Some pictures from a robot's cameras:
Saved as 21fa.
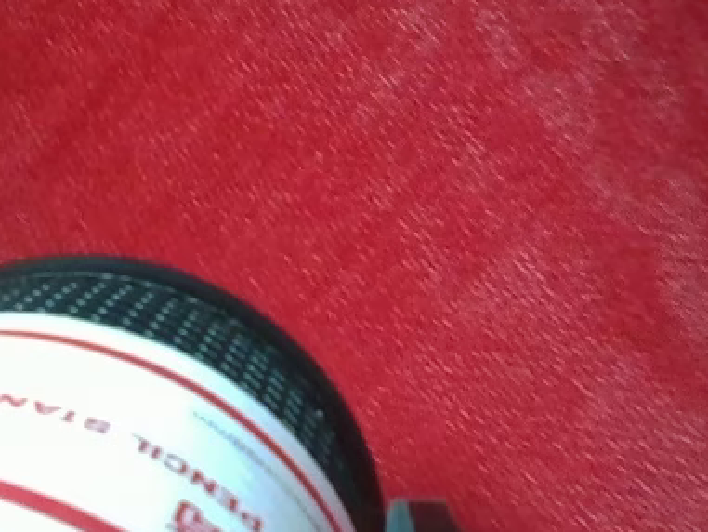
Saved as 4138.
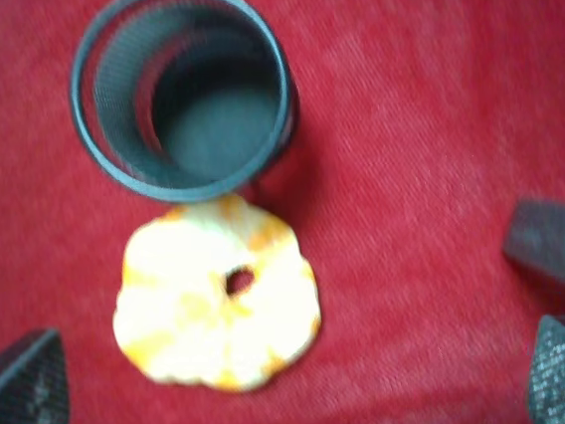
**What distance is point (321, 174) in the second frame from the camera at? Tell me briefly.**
The depth is 12.8 inches.

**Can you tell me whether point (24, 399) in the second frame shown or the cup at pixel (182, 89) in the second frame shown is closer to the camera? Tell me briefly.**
Should be point (24, 399) in the second frame shown.

